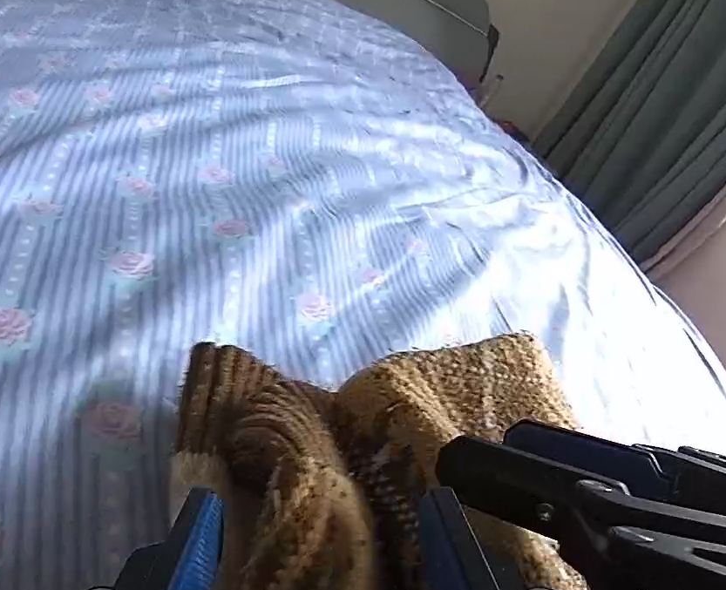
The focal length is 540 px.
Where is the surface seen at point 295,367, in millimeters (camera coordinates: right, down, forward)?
(-31, 34, 249)

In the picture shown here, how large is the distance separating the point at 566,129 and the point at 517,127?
0.818ft

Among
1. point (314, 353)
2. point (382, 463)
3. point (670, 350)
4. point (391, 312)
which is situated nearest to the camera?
point (382, 463)

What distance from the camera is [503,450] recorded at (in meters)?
0.135

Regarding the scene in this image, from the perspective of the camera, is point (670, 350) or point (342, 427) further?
point (670, 350)

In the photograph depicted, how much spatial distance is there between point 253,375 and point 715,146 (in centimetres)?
204.8

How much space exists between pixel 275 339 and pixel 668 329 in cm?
79.9

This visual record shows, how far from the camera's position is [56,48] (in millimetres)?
393

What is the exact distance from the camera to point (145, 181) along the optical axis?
29.8 centimetres

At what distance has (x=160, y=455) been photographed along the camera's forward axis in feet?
0.578

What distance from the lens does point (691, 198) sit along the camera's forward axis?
5.488 ft

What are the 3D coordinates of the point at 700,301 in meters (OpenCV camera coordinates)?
(1.241, -0.015, 1.694)

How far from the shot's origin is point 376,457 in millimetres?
155

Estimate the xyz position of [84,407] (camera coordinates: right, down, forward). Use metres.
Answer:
(-0.099, 0.038, 0.170)

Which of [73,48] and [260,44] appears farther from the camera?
[260,44]

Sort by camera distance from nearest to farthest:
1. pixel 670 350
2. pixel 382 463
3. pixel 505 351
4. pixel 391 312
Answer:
pixel 382 463 → pixel 505 351 → pixel 391 312 → pixel 670 350

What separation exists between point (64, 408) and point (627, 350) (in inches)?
22.64

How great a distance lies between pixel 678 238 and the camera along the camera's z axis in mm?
1688

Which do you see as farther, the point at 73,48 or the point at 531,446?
the point at 73,48

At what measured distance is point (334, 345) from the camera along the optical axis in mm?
277

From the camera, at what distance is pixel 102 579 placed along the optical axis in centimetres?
13.3

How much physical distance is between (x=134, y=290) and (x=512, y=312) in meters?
0.307

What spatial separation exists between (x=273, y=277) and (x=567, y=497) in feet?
0.670
